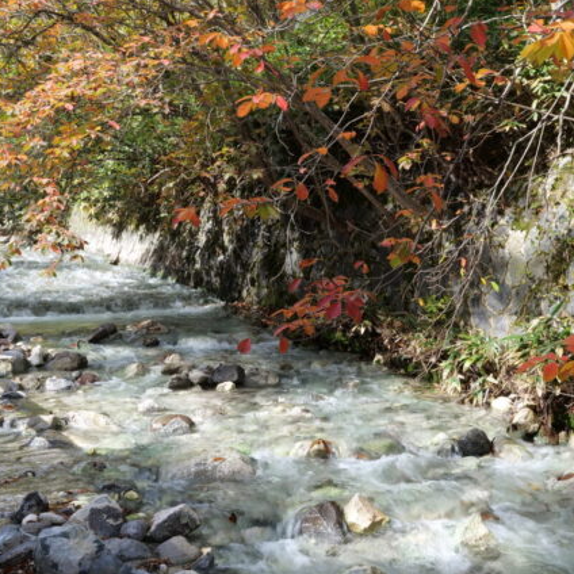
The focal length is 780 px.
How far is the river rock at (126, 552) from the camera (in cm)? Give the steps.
Opposite edges: (106, 549), (152, 551)
Physical span ≈ 24.5 cm
Span in the image = √((152 - 106)² + (551 - 549)²) = 46 px
Distance = focal length · physical span / span in the image = 780 · 24.5 / 46 = 415.4 cm
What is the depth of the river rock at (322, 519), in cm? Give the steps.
Opposite edges: (290, 524), (346, 524)
Physical span ≈ 32.8 cm
Span in the image = 346 - 290 = 56 px
Distance = focal length · physical span / span in the image = 780 · 32.8 / 56 = 456.9 cm
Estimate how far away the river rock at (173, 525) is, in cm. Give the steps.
Opposite edges: (145, 535), (199, 519)
Physical span ≈ 32.3 cm
Span in the image = √((199 - 145)² + (535 - 519)²) = 56 px
Distance = focal length · physical span / span in the image = 780 · 32.3 / 56 = 449.9 cm
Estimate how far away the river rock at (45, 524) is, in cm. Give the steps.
Opposite edges: (21, 530), (61, 515)
Physical span ≈ 23.7 cm
Span in the image = √((61 - 21)² + (530 - 515)²) = 43 px
Distance = focal length · physical span / span in the image = 780 · 23.7 / 43 = 429.9 cm
